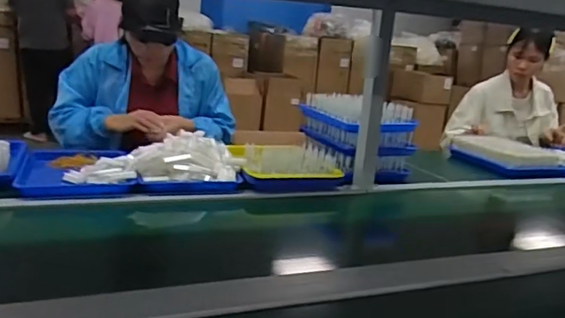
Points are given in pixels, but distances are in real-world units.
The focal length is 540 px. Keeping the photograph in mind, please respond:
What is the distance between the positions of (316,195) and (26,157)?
706mm

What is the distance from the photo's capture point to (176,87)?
5.201ft

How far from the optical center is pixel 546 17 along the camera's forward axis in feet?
6.034

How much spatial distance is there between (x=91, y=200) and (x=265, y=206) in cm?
39.0

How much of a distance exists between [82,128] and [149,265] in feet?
1.756

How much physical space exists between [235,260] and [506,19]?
1258mm

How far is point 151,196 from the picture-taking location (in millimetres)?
1190

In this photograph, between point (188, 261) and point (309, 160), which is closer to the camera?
point (309, 160)

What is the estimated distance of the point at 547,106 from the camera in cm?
204.0

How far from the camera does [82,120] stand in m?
1.504

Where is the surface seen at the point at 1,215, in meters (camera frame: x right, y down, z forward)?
(-0.583, 0.117, 1.120)

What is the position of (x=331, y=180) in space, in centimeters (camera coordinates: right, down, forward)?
(12.0, 5.3, 132.7)

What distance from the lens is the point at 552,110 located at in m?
2.039

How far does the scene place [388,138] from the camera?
1.426 meters

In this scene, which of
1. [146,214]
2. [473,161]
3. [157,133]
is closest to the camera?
[146,214]

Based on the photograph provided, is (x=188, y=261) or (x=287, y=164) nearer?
(x=287, y=164)

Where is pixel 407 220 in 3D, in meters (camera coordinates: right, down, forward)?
(0.369, 0.181, 1.585)

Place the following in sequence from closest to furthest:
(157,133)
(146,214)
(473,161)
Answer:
1. (146,214)
2. (157,133)
3. (473,161)

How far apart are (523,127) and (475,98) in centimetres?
22.4

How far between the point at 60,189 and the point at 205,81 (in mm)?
625

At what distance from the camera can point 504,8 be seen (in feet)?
6.108

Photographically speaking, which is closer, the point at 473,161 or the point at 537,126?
the point at 473,161

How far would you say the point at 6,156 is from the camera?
45.99 inches
